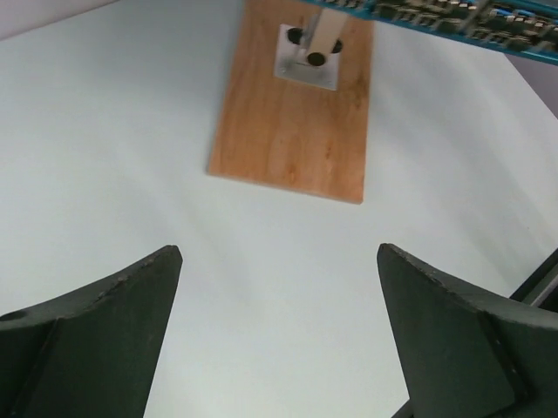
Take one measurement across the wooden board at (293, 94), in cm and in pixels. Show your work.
True size ≈ 21.1 cm
Edge pixels: (229, 82), (367, 109)
Size in the image = √((367 - 229)² + (109 - 82)²) = 141 px
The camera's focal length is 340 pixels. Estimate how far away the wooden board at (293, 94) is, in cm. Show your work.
Depth = focal length × true size / size in the image = 340 × 21.1 / 141 = 50.9 cm
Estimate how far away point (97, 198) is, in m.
0.41
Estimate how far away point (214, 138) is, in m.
0.46
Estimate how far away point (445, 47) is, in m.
0.60
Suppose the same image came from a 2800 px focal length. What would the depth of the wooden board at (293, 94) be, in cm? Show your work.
Depth = focal length × true size / size in the image = 2800 × 21.1 / 141 = 419.0 cm
